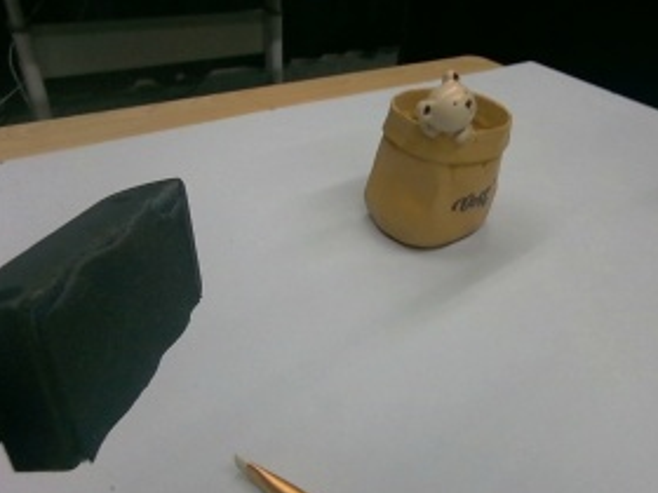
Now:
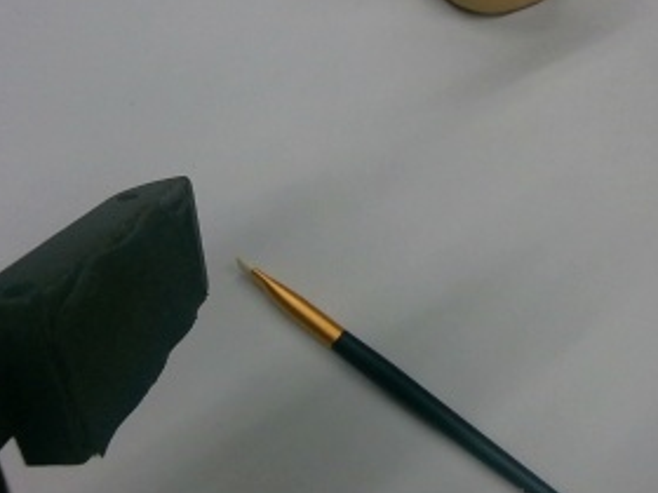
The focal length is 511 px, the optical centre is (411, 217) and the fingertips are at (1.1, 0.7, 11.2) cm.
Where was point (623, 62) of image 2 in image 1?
[545, 270]
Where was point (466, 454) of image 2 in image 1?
out of view
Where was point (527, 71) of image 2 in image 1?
[468, 284]
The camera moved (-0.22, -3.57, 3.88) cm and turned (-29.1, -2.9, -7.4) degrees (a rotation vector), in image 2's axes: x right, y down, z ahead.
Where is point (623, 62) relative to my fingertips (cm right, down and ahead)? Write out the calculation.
Same point in image 1: (545, 270)
Lens distortion: small
Corrected for the turn = (545, 270) rotated by (29.1, 2.9, 7.4) degrees = (594, 19)
Shift in y = 19 − 62 = -43 px
Pixels from centre = 19 − 217 = -198 px
Depth = (focal length × move down − pixels from centre × move ahead) / shift = (511 × (-3.57) − (-198) × 3.88) / (-43) = (-1824.27 − (-768.24)) / (-43) = -1056.03 / (-43) = 24.6 cm
Right of the camera = (x − centre x) × depth / focal length = (623 − 411) × 24.6 / 511 = 10.2 cm
Down from the camera = (y − centre y) × depth / focal length = (62 − 217) × 24.6 / 511 = -7.5 cm
From the fingertips = (right, down, depth) − fingertips = (10.2, -7.5, 24.6) − (1.1, 0.7, 11.2) = (9.1, -8.2, 13.4) cm
Between the fingers? no
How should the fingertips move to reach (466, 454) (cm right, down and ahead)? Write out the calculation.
Same point in image 1: out of view, so can't triangulate
Depth by eye ≈ 15.6 cm
Right of the camera = (x − centre x) × depth / focal length = (466 − 411) × 15.6 / 511 = 1.7 cm
Down from the camera = (y − centre y) × depth / focal length = (454 − 217) × 15.6 / 511 = 7.2 cm
From the fingertips = (right, down, depth) − fingertips = (1.7, 7.2, 15.6) − (1.1, 0.7, 11.2) = (0.6, 6.5, 4.4) cm
Between the fingers? no
